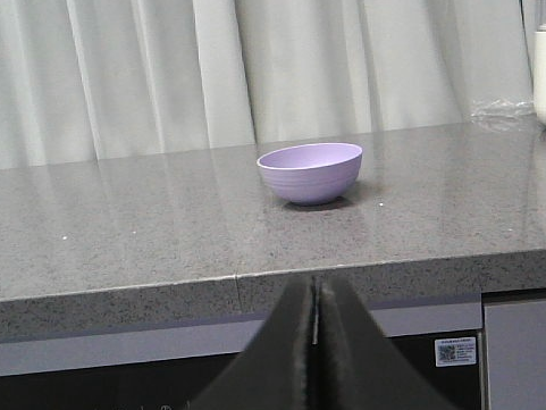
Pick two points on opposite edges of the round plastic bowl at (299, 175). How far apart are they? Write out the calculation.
Real size ≈ 11.6 cm
Edge pixels: (264, 179), (359, 169)
Size in the image = √((359 - 264)² + (179 - 169)²) = 96 px
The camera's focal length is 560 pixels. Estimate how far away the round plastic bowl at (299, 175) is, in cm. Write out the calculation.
Depth = focal length · real size / size in the image = 560 · 11.6 / 96 = 67.7 cm
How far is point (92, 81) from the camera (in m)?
1.11
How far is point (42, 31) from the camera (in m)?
1.10
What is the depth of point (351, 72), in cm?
112.2
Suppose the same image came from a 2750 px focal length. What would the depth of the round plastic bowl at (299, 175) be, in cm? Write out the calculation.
Depth = focal length · real size / size in the image = 2750 · 11.6 / 96 = 332.3 cm
